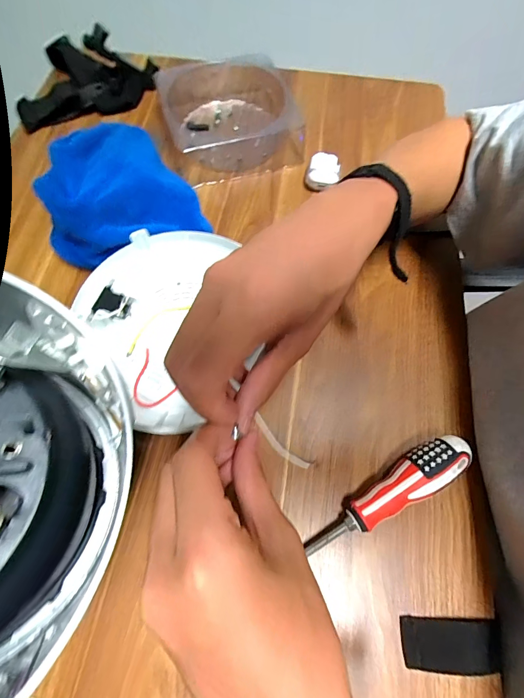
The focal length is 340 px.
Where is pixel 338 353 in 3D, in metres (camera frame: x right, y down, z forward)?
(0.078, 0.004, 0.349)

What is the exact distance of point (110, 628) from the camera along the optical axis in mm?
250

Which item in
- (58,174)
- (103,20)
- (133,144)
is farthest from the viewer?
(103,20)

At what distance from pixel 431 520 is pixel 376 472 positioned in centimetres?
5.8

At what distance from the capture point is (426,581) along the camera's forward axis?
0.274m

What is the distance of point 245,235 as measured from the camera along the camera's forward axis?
41.1 centimetres

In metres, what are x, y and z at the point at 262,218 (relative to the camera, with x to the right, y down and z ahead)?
(0.000, -0.161, 0.416)

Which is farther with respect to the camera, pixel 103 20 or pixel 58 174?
pixel 103 20

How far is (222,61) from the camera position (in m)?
0.507

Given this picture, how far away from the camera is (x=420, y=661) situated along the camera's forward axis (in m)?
0.250

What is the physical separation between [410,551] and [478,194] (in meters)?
0.307

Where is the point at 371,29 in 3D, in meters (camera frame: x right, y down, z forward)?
(0.109, -0.318, 0.336)

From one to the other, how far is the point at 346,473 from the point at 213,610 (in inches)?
8.12

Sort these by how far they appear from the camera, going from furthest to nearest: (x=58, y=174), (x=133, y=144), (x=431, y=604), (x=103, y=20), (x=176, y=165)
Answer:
(x=103, y=20) > (x=176, y=165) > (x=133, y=144) > (x=58, y=174) > (x=431, y=604)

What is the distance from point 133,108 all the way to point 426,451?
601 mm

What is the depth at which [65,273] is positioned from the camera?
0.392m

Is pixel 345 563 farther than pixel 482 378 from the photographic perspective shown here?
No

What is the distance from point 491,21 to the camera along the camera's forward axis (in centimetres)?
33.0

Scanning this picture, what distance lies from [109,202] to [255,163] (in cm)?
23.3

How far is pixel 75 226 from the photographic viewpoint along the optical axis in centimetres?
32.6

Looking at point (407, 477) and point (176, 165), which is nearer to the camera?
point (407, 477)

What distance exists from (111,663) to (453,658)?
0.823 feet

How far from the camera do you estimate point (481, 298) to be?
1.583 ft
